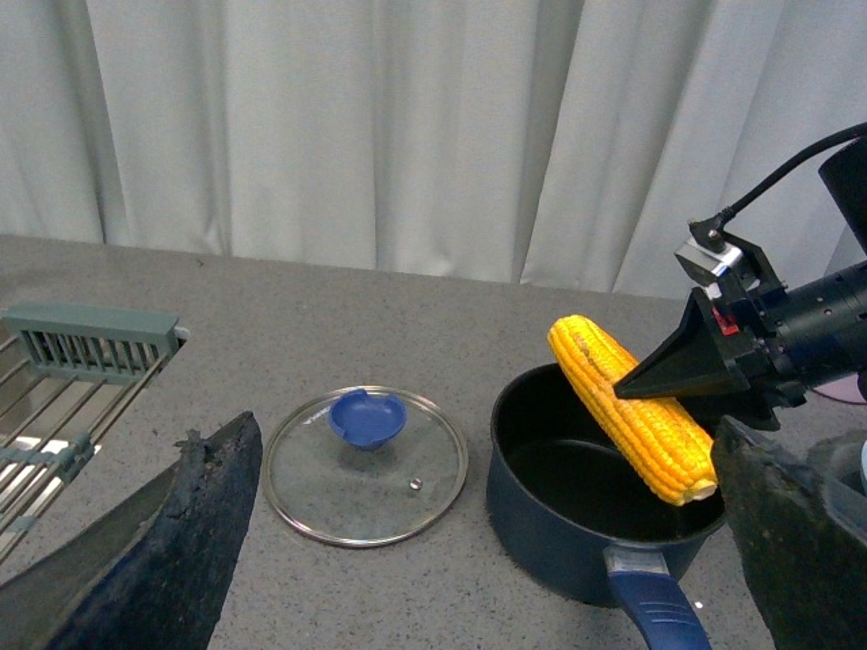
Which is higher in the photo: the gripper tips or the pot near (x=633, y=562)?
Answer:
the gripper tips
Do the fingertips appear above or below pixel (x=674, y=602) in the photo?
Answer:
above
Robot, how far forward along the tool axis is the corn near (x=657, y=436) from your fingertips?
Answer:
14.3 cm
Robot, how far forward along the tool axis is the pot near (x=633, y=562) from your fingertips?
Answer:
12.3 cm
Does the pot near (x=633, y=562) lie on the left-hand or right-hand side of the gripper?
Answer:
right
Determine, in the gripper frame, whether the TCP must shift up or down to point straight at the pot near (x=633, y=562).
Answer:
down
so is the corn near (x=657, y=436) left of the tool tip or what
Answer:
no
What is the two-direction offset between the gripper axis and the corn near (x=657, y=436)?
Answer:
right by 11.0 cm and down by 12.5 cm
